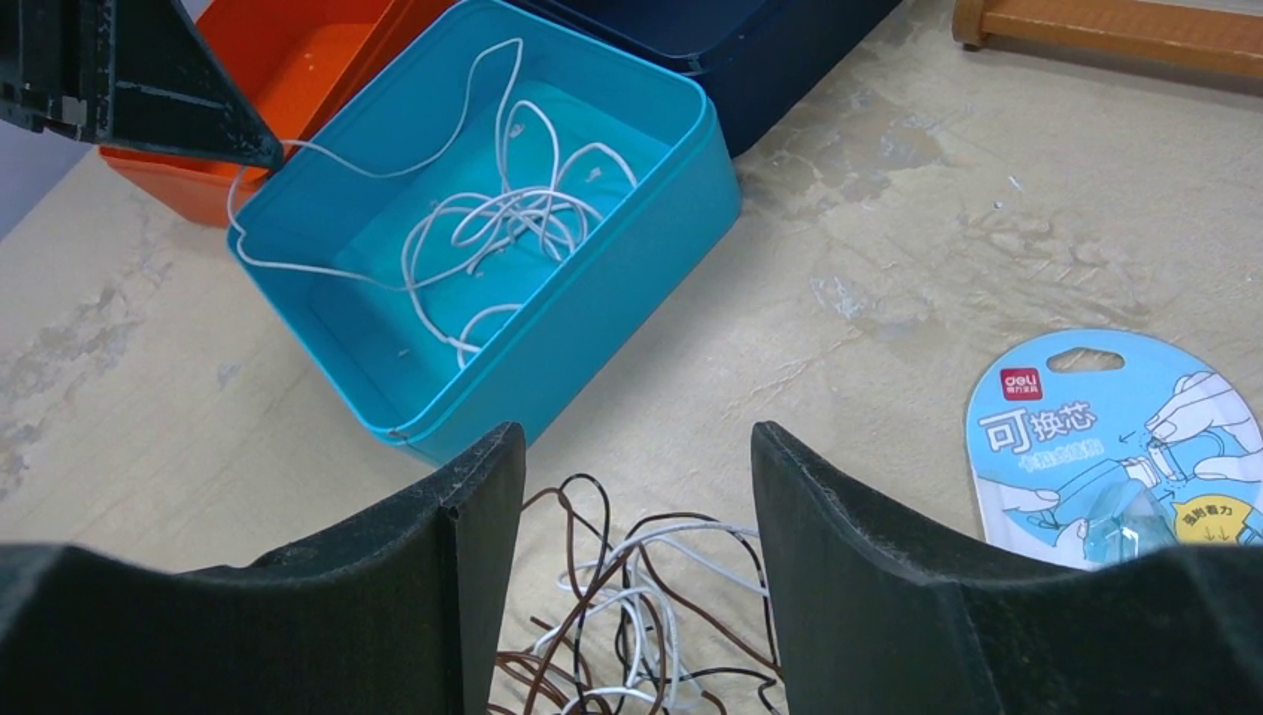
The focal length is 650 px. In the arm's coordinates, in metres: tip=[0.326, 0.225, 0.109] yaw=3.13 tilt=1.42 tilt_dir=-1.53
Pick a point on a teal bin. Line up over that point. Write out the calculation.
Teal bin: at (331, 219)
Spot straight below the gripper: (729, 539)
Error right in the image ≈ -0.201 m
Error up in the image ≈ 0.183 m
Image right, in the arm's axes = (cos(yaw), sin(yaw)) = (cos(3.13), sin(3.13)) = (-1.000, 0.012)
Image up, in the arm's axes = (-sin(yaw), cos(yaw)) = (-0.012, -1.000)
Move = error right × image right + error up × image up = -0.201 × (-1.000, 0.012) + 0.183 × (-0.012, -1.000) = (0.199, -0.185) m
New position = tip + move = (0.326, 0.225) + (0.199, -0.185) = (0.525, 0.040) m
Distance to move = √(0.199² + (-0.185)²) = 0.272 m
Already lined up (within 0.02 m)? 0.272 ≥ 0.02, so no
